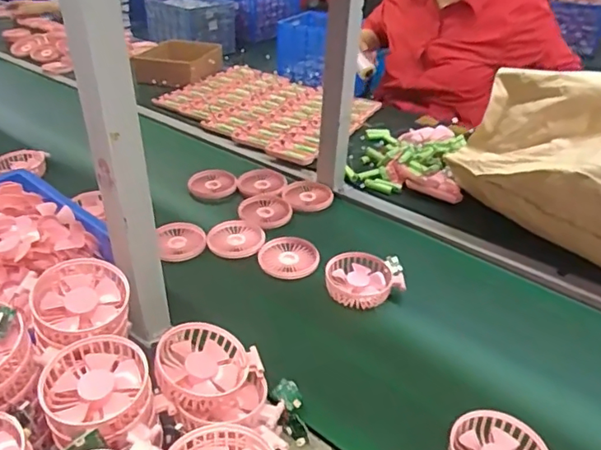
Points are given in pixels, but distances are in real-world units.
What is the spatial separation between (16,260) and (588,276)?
0.78 metres

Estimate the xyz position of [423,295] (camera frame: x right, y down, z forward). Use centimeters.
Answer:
(17.4, 10.0, 76.2)

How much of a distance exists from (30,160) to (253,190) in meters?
0.48

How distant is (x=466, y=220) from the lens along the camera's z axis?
900 mm

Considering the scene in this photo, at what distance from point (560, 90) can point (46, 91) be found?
4.598 ft

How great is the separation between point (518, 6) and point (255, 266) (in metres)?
0.90

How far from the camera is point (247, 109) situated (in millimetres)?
1280

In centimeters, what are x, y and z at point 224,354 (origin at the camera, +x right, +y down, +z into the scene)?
(-8.0, 13.6, 54.9)

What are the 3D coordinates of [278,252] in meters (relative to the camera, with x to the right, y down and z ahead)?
(-0.034, 0.041, 0.805)

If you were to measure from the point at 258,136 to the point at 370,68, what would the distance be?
33.6cm

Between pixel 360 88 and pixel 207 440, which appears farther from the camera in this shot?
pixel 360 88

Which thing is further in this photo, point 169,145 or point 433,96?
point 433,96

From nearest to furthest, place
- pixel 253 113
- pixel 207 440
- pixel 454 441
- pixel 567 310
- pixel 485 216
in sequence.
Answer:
pixel 207 440, pixel 454 441, pixel 567 310, pixel 485 216, pixel 253 113

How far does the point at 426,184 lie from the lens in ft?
3.09

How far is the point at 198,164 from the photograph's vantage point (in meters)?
1.09

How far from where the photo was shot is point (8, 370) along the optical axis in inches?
18.29

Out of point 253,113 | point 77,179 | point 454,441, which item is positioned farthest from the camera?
point 253,113

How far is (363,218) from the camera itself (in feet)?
2.99

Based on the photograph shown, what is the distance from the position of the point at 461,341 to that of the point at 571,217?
0.24 meters

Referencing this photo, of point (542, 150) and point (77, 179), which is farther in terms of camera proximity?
point (77, 179)

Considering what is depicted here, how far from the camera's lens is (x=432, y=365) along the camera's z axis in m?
0.67

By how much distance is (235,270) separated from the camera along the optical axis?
2.573 ft

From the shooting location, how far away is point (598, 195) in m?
0.72
